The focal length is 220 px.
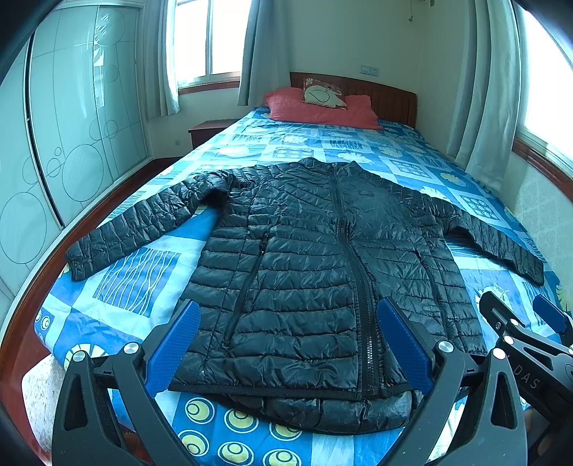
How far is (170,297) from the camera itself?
0.295m

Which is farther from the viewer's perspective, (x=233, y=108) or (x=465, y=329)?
(x=233, y=108)

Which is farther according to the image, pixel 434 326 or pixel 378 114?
pixel 378 114

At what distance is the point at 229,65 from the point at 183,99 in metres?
0.559

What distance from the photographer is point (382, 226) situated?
0.445 m

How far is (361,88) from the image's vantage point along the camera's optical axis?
4.768 ft

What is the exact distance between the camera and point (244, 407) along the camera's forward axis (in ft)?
0.578

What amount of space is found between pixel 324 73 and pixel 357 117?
1.938 feet

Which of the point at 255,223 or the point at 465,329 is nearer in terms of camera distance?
the point at 465,329

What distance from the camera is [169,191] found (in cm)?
50.2

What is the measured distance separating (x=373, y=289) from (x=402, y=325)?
210 millimetres

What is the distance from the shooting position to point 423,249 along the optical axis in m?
0.390

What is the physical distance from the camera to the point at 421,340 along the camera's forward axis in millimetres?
68

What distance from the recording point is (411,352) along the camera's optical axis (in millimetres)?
69

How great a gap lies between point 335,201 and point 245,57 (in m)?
1.693

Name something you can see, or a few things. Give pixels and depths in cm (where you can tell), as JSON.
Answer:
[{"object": "blue patterned sheet", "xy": [136, 280], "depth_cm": 31.1}, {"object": "glass wardrobe", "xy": [72, 125]}, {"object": "red pillow", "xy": [315, 107], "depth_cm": 133.6}, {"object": "nightstand", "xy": [207, 130], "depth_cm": 157.7}, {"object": "black quilted puffer jacket", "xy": [304, 258], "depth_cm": 34.6}]

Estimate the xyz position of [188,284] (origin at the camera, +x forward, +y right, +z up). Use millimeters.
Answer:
(301, -151, -68)

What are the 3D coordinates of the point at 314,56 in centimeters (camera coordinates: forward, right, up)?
(137.6, 21.9, 154.6)
